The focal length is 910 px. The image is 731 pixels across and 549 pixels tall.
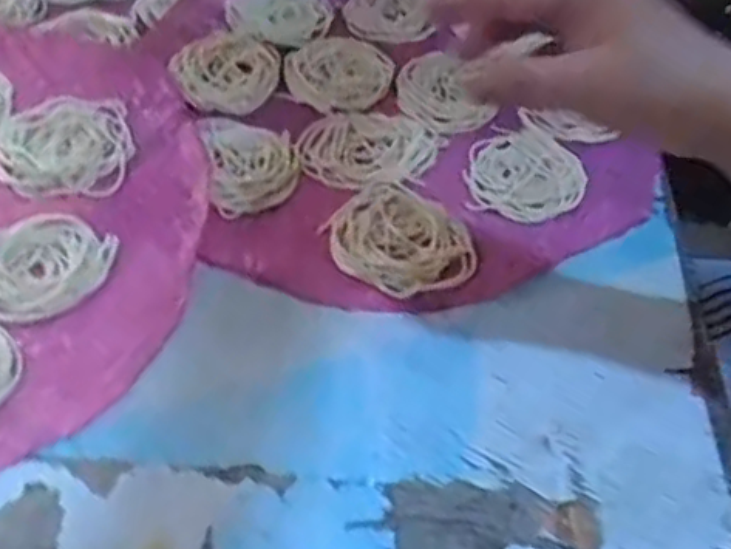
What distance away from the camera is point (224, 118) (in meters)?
0.567

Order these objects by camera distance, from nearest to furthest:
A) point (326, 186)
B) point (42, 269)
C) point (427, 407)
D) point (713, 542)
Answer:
1. point (713, 542)
2. point (427, 407)
3. point (42, 269)
4. point (326, 186)

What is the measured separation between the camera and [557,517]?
39.1 cm

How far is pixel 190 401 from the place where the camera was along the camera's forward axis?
42.7cm

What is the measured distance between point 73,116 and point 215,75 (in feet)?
0.311

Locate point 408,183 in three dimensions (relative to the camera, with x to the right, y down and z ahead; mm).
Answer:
(26, -54, 535)

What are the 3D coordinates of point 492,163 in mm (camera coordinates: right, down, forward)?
(77, -67, 547)

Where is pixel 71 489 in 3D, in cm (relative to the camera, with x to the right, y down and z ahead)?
(-12.4, 9.0, 39.4)

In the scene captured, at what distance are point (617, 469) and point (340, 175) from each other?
0.234m

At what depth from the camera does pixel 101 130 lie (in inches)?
21.49

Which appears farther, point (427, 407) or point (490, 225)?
point (490, 225)

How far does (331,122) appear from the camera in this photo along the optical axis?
570 millimetres

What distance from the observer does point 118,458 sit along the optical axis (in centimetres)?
40.6

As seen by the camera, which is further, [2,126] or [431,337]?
[2,126]

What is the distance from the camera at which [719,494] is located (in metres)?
0.398

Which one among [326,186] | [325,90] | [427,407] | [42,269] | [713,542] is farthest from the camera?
[325,90]

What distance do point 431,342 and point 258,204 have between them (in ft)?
0.441

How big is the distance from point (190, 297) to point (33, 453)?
108 mm

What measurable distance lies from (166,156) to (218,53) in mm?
109

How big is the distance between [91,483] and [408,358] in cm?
15.5

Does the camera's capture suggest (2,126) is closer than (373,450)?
No

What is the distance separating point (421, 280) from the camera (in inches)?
18.85

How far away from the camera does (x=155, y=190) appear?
519 millimetres
